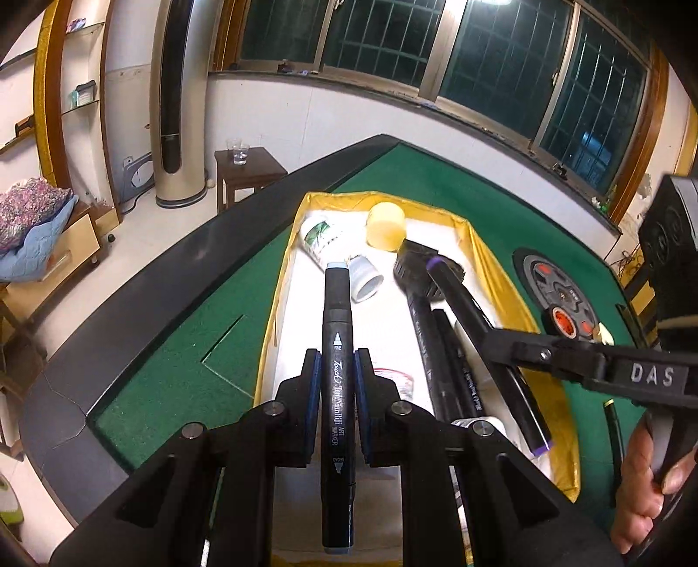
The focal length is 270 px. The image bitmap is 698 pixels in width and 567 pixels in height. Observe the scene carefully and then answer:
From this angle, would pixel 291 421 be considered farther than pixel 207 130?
No

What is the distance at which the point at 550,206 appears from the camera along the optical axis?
3.423ft

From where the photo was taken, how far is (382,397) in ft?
0.286

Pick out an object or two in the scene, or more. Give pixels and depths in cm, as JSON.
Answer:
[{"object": "gold-rimmed tray", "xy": [480, 248], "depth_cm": 24.5}, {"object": "grey-capped marker", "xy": [337, 349], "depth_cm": 11.6}]

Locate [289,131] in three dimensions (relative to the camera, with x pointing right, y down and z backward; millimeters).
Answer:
(-266, -896, -1356)

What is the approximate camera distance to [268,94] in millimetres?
1231

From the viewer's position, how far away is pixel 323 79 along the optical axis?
1.101m

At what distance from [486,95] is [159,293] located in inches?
63.58

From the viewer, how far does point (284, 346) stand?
16.5 cm

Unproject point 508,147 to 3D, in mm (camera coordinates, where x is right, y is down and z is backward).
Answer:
(843, -683, -983)

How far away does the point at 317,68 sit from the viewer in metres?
1.131

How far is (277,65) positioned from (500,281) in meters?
1.668

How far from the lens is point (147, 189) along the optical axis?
4.968 feet

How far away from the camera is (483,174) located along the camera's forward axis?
1.128 meters

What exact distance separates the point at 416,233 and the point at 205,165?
1.930m

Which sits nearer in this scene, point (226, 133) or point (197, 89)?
point (197, 89)

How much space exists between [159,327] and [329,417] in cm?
12.4

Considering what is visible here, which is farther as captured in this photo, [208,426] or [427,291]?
[427,291]
